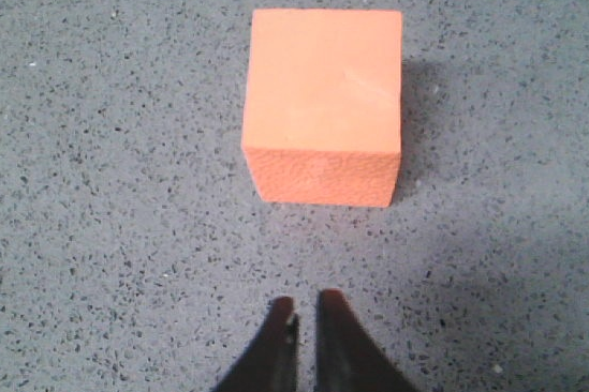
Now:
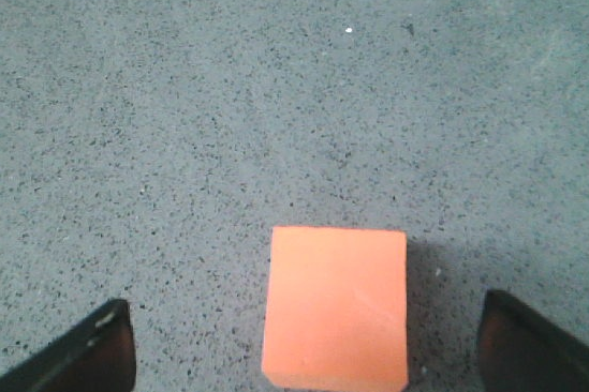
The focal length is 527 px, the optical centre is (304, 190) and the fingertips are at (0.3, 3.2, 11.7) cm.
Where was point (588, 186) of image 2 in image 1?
out of view
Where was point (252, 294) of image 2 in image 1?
[235, 115]
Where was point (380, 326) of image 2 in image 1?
[371, 102]
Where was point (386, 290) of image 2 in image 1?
[379, 68]
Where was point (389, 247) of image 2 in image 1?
[384, 26]
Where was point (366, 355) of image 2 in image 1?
[356, 130]
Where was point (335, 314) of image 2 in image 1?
[322, 92]
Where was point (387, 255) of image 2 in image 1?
[381, 33]
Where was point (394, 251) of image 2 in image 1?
[388, 29]
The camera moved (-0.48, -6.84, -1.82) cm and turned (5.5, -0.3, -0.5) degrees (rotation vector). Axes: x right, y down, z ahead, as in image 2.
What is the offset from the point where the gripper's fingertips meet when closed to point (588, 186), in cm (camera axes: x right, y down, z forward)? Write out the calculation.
In image 1: out of view, so can't triangulate
Estimated depth ≈ 30.4 cm
Right of the camera ≈ 16.2 cm
Down from the camera ≈ -0.2 cm
Offset = (right, down, depth) - fingertips = (16.2, -0.2, 30.4) - (0.3, 3.2, 11.7) = (15.9, -3.4, 18.7) cm
Between the fingers? no
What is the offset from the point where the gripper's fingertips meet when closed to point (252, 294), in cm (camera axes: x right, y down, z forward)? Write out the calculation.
In image 1: (235, 115)
Lens distortion: small
Without the rotation = (235, 115) rotated by (-5.5, 0.3, 0.5) degrees = (239, 166)
Disparity in y = 166 - 294 = -128 px
Pixels from centre = 166 - 190 = -24 px
Depth = (focal length × move down - pixels from centre × move ahead) / disparity = (527 × (-6.84) - (-24) × (-1.82)) / (-128) = (-3604.68 - 43.68) / (-128) = -3648.36 / (-128) = 28.5 cm
Right of the camera = (x - centre x) × depth / focal length = (252 - 304) × 28.5 / 527 = -2.8 cm
Down from the camera = (y - centre y) × depth / focal length = (294 - 190) × 28.5 / 527 = 5.6 cm
Offset = (right, down, depth) - fingertips = (-2.8, 5.6, 28.5) - (0.3, 3.2, 11.7) = (-3.1, 2.4, 16.8) cm
Between the fingers? no
